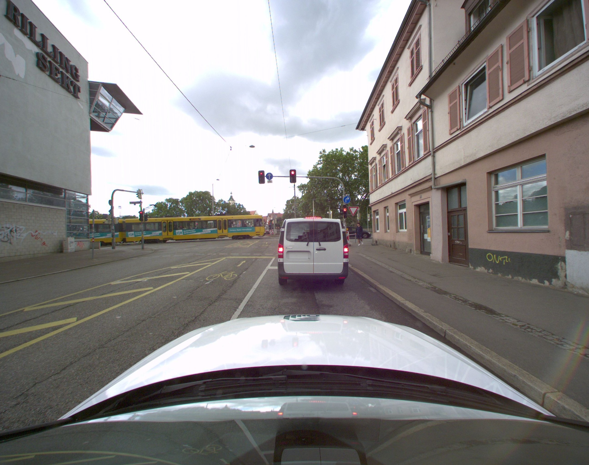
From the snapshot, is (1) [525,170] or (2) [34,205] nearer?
(1) [525,170]

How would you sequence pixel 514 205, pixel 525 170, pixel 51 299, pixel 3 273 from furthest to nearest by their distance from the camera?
pixel 3 273 → pixel 525 170 → pixel 514 205 → pixel 51 299

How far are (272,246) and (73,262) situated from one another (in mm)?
11981

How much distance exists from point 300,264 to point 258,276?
2250 millimetres

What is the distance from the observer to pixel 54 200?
53.2 ft

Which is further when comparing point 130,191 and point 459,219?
point 130,191

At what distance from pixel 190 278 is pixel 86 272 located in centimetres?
549

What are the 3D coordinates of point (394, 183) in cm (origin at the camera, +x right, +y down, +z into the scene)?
(604, -295, 1390)

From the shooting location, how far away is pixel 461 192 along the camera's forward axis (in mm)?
8274

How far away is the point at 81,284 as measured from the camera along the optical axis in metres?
6.63

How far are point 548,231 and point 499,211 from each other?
1645 mm

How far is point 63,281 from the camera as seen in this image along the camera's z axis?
23.7 ft

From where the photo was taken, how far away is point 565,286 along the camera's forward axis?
4.86 metres

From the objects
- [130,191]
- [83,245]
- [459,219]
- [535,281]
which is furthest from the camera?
[130,191]

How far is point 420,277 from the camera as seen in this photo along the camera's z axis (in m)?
6.75

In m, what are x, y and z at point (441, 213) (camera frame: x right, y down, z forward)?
(5.85, -0.72, 9.02)

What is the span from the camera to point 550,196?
5.13m

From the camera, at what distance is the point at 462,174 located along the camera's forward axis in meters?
7.86

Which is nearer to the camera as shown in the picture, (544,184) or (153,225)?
(544,184)

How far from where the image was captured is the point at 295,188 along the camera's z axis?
46070 millimetres

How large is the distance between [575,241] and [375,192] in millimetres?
13474

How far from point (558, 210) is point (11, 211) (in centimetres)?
2417

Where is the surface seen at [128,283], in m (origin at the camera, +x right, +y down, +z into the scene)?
(-5.08, 1.54, 6.58)
